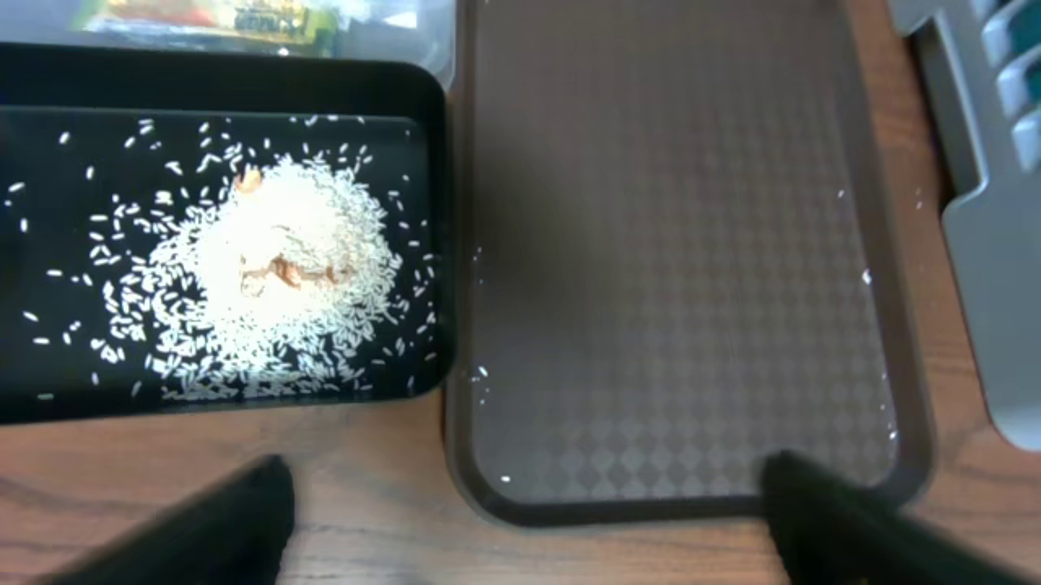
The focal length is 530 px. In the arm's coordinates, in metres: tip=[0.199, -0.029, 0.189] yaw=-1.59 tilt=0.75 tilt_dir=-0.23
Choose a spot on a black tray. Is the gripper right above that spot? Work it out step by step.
Black tray: pixel (370, 103)
Going straight down, the gripper lands at: (452, 456)
Offset right in the image ≈ -0.059 m
Offset up in the image ≈ 0.202 m
Image right, in the arm's axes = (cos(yaw), sin(yaw)) = (cos(-1.59), sin(-1.59)) = (-0.019, -1.000)
Image up, in the arm's axes = (-sin(yaw), cos(yaw)) = (1.000, -0.019)
Move = offset right × image right + offset up × image up = -0.059 × (-0.019, -1.000) + 0.202 × (1.000, -0.019) = (0.203, 0.055) m
Target = tip + move = (0.199, -0.029) + (0.203, 0.055) = (0.402, 0.026) m
Distance to move = √(0.203² + 0.055²) = 0.210 m
Lined up (within 0.02 m)? 0.210 ≥ 0.02, so no
